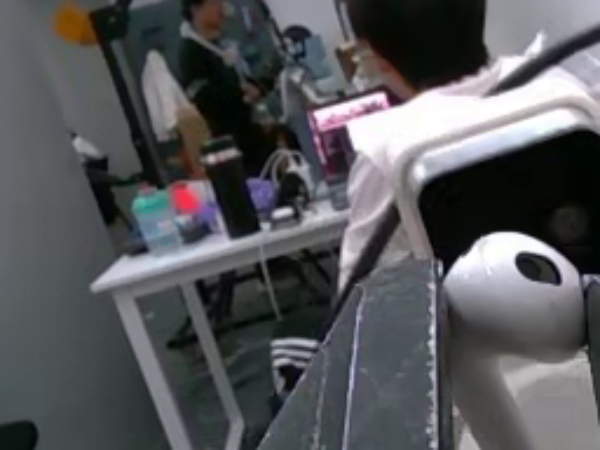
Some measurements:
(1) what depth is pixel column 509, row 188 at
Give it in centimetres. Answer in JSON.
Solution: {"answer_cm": 18.8}
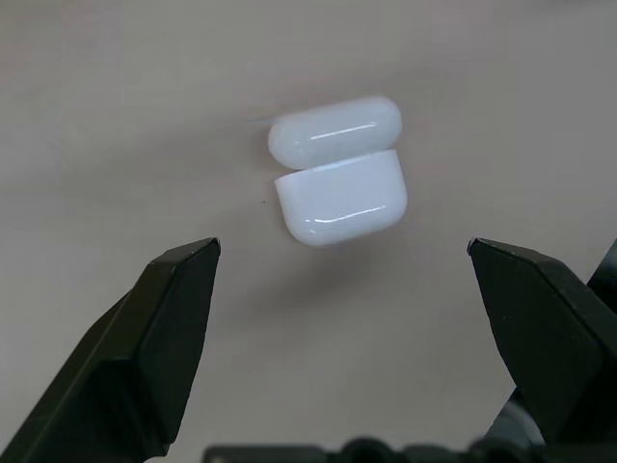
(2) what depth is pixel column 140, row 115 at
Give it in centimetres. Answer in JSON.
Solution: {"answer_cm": 14.3}
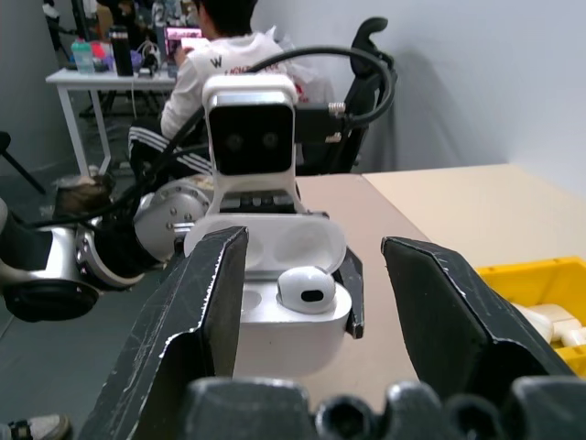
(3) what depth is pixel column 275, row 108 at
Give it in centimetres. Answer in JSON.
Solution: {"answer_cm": 16.5}
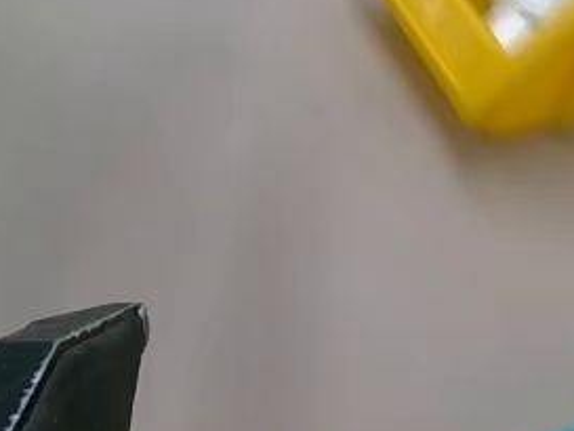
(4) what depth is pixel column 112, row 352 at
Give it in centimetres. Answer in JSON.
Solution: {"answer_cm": 8.7}
